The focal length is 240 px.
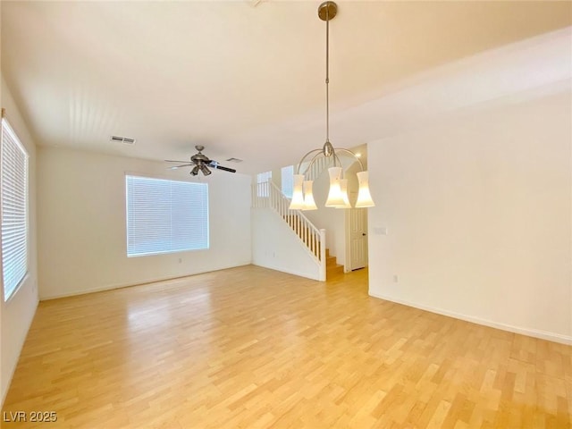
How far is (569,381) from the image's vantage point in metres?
2.19

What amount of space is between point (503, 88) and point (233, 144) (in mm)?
3762

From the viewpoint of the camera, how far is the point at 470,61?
2.15 meters

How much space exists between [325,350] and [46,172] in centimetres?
552

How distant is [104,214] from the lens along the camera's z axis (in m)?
4.94

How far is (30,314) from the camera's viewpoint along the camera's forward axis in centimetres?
345

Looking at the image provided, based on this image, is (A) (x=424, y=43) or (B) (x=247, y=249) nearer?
(A) (x=424, y=43)

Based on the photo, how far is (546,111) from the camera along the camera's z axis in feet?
9.32

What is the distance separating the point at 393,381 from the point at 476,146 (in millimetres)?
3114

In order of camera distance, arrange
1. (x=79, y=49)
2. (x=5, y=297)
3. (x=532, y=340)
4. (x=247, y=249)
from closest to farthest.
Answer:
(x=79, y=49) → (x=5, y=297) → (x=532, y=340) → (x=247, y=249)

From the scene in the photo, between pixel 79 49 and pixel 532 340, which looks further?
pixel 532 340

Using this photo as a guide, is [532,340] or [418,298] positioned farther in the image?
[418,298]

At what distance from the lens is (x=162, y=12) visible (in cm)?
158

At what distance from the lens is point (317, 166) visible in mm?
7070

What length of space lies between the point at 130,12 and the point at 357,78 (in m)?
1.89

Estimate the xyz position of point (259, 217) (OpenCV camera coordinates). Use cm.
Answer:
(-78, 9, 722)

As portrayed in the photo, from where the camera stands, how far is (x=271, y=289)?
4941 millimetres

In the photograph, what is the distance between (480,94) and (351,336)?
319 cm

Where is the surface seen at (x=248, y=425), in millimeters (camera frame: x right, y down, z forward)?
(-271, 1511, 1739)

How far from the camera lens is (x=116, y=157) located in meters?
5.09

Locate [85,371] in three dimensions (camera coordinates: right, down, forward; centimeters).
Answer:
(-197, 154, 238)

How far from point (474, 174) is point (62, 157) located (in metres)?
6.85

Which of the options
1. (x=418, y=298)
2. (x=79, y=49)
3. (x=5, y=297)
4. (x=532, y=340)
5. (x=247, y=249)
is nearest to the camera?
(x=79, y=49)
